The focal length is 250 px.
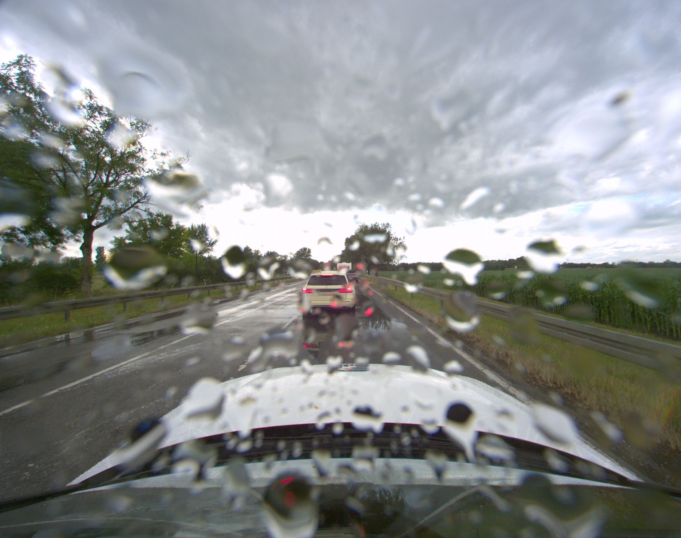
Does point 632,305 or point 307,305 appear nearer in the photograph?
point 307,305

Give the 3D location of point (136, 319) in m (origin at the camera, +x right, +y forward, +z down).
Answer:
(-7.21, 8.82, 1.76)

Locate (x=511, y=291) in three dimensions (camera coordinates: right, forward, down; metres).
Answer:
(10.82, 16.57, 1.55)

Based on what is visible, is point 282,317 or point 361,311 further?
point 361,311

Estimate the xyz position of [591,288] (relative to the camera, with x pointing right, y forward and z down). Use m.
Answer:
(10.74, 11.11, 0.91)

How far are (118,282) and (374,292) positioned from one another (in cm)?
3600

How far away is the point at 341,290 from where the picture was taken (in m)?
7.96

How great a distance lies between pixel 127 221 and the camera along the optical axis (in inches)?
586

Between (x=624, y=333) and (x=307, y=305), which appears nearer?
(x=307, y=305)

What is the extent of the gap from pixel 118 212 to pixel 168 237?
19.5m

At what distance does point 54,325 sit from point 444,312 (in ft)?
36.9

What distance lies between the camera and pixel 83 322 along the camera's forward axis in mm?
7683

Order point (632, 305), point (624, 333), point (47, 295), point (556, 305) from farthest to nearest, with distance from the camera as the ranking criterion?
1. point (47, 295)
2. point (556, 305)
3. point (632, 305)
4. point (624, 333)

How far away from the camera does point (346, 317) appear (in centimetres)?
787

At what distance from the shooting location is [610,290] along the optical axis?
36.6 feet

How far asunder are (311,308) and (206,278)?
38.2 metres

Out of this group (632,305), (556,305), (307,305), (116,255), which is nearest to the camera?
(307,305)

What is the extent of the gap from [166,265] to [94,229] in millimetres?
23910

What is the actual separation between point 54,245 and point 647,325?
3521 cm

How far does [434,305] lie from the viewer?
31.2 feet

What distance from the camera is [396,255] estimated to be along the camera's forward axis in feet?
158

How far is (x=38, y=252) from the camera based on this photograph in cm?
2205

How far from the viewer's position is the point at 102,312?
986 centimetres
